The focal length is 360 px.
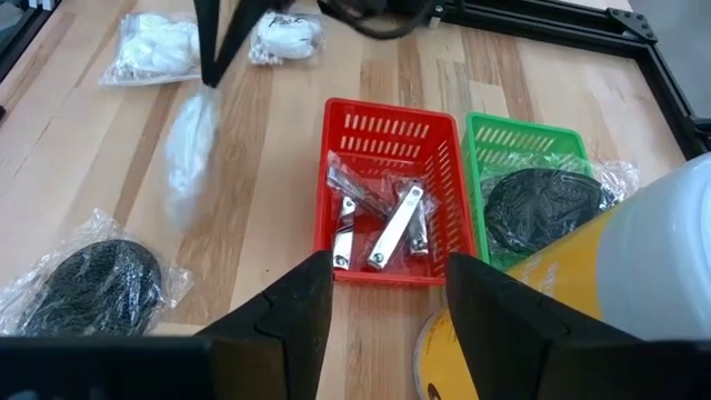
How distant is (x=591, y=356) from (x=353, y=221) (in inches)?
10.03

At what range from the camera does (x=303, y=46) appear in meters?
0.38

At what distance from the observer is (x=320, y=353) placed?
0.09m

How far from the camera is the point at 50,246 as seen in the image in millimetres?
259

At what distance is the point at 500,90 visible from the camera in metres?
0.43

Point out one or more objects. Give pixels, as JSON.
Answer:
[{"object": "packet", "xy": [189, 145]}]

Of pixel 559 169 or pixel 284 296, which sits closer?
pixel 284 296

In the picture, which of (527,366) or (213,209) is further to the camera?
(213,209)

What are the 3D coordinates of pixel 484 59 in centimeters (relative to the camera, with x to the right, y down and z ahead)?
(16.4, -18.1, 45.5)

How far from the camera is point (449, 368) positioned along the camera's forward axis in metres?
0.20

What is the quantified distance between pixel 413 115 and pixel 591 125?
0.869 ft

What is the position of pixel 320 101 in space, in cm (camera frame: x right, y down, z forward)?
(-3.7, -10.4, 37.3)

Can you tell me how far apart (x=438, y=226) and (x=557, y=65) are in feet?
1.09

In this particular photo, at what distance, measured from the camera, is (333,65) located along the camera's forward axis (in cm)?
40.1

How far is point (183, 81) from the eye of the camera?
13.87 inches

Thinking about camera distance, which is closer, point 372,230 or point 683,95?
point 372,230

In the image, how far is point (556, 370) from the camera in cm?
5.6

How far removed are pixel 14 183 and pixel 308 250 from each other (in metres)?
0.23
